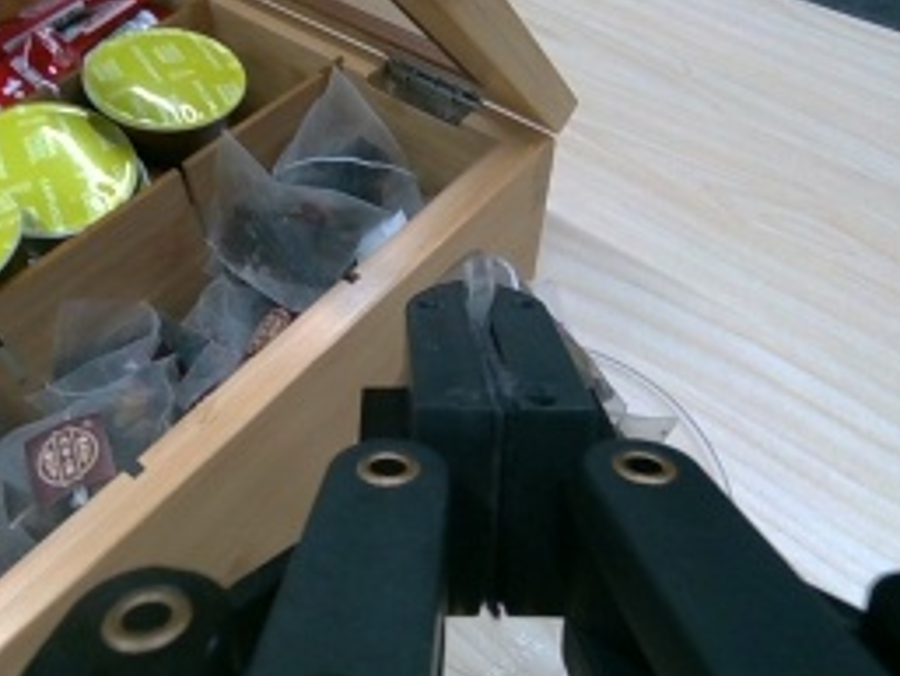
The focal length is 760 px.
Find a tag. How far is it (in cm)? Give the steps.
Pixel: (71, 460)
Opposite edges: (29, 472), (110, 452)
Size in pixels = √((110 − 29)² + (472 − 452)²) = 83 px
True size ≈ 2.0 cm
Depth = focal length × true size ÷ size in pixels = 760 × 2.0 ÷ 83 = 18.3 cm
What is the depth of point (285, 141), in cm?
25.1
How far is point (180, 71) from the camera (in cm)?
25.9
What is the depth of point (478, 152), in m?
0.24
